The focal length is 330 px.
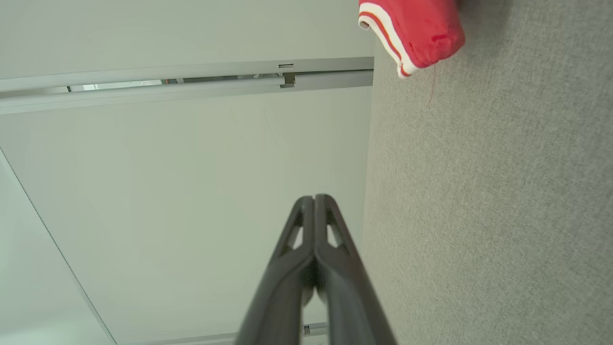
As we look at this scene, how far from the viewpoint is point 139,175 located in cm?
86.7

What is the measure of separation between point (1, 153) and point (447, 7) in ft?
3.336

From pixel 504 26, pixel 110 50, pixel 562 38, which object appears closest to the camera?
pixel 562 38

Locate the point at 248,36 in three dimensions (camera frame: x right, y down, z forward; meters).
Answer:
(-0.131, -0.308, 0.762)

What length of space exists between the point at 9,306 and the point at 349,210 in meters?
1.123

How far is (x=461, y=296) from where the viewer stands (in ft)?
0.854

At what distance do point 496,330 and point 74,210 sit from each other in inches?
39.71

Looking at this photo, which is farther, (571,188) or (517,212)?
(517,212)

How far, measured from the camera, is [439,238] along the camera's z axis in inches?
11.17

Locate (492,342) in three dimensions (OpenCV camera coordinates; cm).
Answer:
(13.0, 11.8, 23.0)

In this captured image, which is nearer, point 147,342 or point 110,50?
point 110,50

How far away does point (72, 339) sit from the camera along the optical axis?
1127 mm

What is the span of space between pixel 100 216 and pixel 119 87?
37.7 centimetres

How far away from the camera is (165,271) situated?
3.435 feet

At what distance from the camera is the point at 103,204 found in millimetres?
892

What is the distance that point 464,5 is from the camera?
0.226 metres

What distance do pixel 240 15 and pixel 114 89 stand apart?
33.2 cm

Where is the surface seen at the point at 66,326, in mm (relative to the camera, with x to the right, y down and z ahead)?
(-808, 519, 1091)

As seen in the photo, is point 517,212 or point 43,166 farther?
point 43,166

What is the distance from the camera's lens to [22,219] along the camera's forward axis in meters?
0.874

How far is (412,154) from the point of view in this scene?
0.328 meters

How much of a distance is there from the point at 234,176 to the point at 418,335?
25.92 inches

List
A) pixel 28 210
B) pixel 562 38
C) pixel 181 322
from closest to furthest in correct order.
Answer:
pixel 562 38 < pixel 28 210 < pixel 181 322
